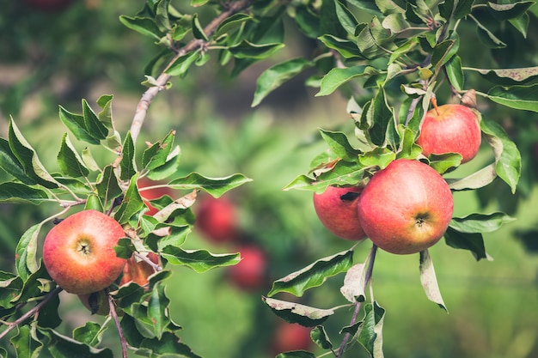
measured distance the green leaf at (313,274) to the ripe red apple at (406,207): 0.09m.
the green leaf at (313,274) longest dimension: 0.07m.
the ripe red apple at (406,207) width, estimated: 0.07m.
